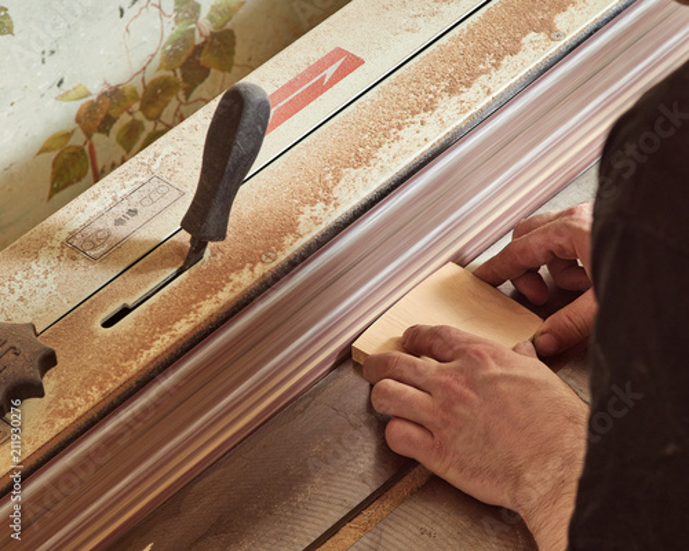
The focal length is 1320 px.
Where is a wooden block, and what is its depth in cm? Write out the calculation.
Pixel: (449, 310)
Endpoints: (354, 342), (535, 314)
Size in the image = √((535 − 354)² + (342 − 314)²) = 183 px
Actual size ≈ 12.5 cm
Distance = focal length × actual size ÷ size in the image = 1320 × 12.5 ÷ 183 = 90.2 cm
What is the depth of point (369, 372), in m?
0.871
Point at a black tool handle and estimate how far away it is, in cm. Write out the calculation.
Pixel: (228, 159)
Endpoints: (199, 240), (252, 84)
Size in the image = √((252 − 199)² + (240 − 84)²) = 165 px
Actual size ≈ 10.5 cm
Distance = focal length × actual size ÷ size in the image = 1320 × 10.5 ÷ 165 = 84.0 cm
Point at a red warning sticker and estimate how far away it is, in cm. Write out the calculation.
Pixel: (310, 84)
Endpoints: (266, 131), (353, 54)
Size in the image = √((353 − 266)² + (131 − 54)²) = 116 px
Actual size ≈ 8.9 cm
Distance = focal length × actual size ÷ size in the image = 1320 × 8.9 ÷ 116 = 101.3 cm
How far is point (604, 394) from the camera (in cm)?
55.1
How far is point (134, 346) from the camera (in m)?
0.869
